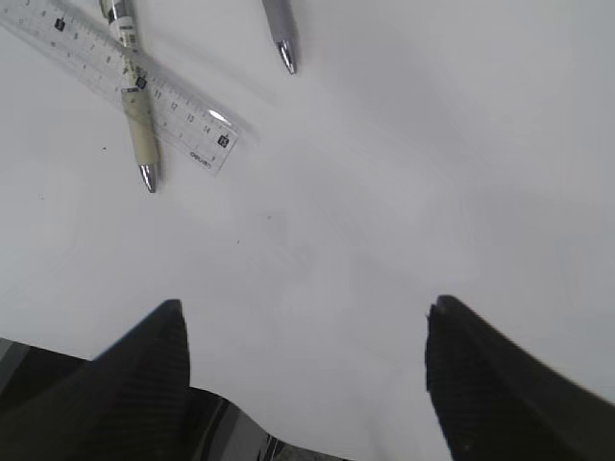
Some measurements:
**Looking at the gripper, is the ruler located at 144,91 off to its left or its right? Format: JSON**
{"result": "left"}

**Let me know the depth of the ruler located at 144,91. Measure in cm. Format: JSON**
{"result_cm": 23.9}

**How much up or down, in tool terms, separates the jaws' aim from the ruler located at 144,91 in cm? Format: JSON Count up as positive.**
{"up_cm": 3.0}

